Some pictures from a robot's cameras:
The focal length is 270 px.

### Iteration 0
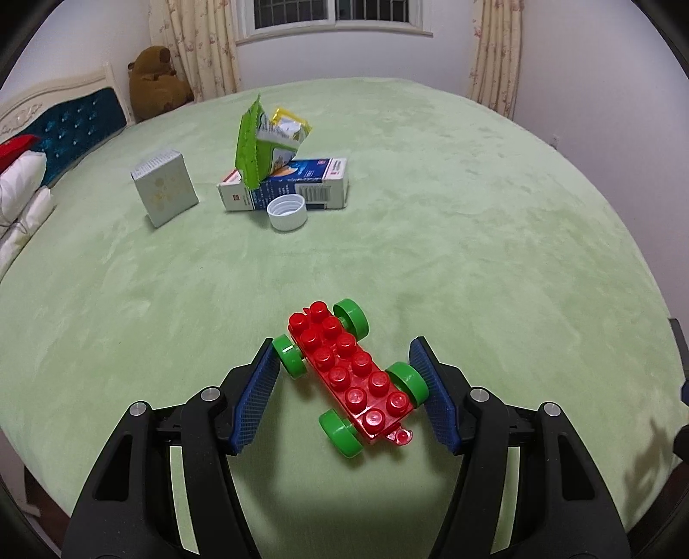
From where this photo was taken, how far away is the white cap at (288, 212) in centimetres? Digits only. 21.4
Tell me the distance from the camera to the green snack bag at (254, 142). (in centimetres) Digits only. 18.2
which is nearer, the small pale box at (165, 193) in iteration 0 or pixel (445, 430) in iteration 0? pixel (445, 430) in iteration 0

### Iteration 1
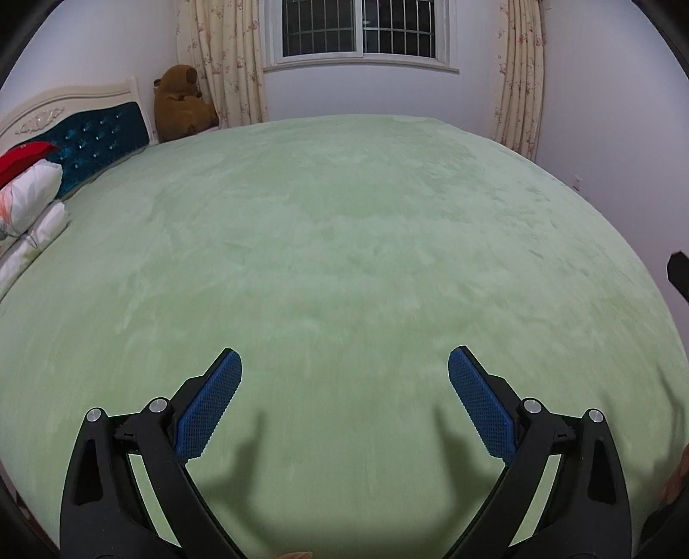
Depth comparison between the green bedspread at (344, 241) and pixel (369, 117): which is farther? pixel (369, 117)
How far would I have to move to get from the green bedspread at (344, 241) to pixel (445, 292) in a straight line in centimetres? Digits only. 11.7
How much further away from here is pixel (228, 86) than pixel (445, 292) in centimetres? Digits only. 129.3
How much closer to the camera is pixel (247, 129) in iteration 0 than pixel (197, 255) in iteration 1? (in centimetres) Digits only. 8.7
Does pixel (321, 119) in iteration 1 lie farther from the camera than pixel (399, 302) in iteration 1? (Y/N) Y.
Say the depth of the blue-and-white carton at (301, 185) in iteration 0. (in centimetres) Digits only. 21.1
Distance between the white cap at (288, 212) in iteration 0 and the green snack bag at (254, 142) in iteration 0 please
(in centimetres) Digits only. 6.6
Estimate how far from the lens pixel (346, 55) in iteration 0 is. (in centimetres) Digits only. 145.3
